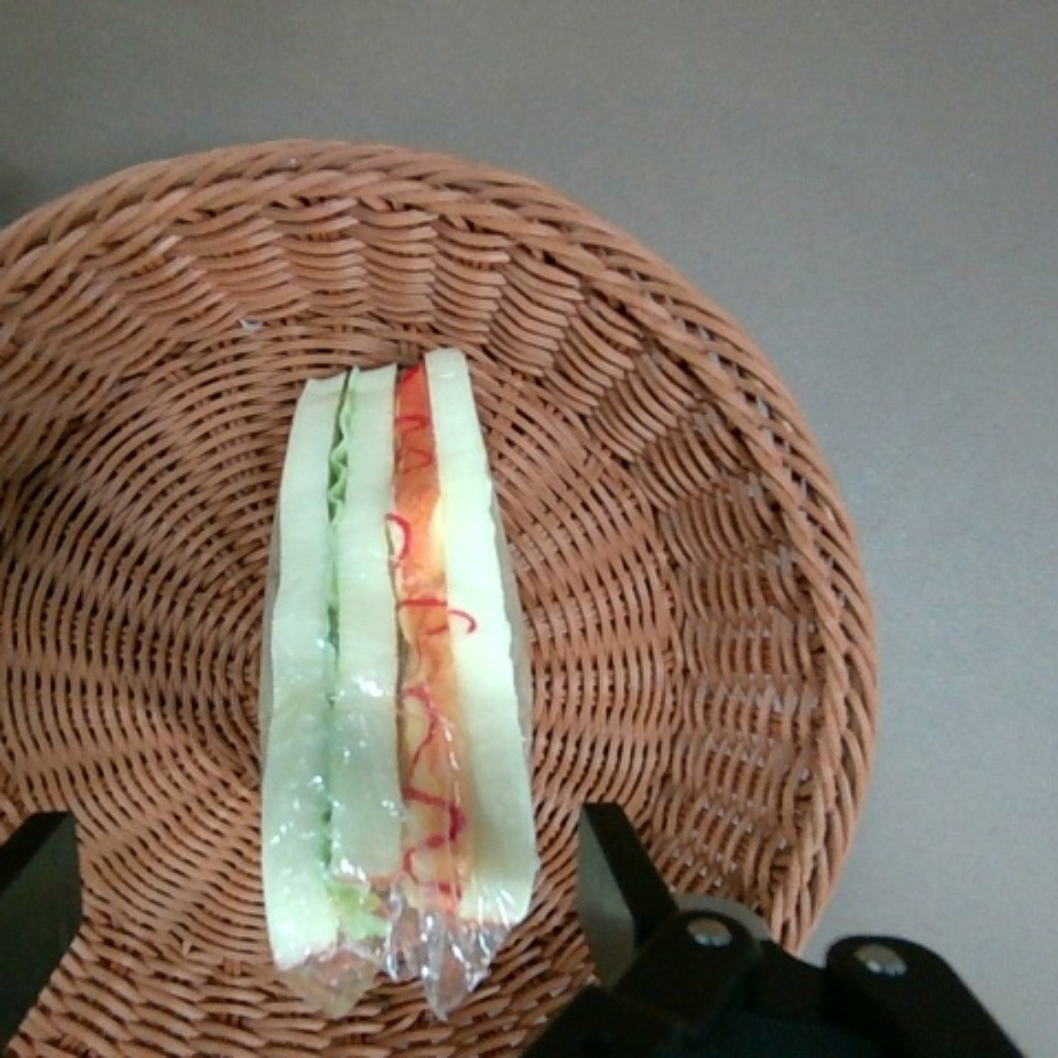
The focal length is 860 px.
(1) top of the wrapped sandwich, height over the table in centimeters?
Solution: Its top is 13.2cm up.
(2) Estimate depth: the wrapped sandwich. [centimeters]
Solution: Roughly 15.4cm.
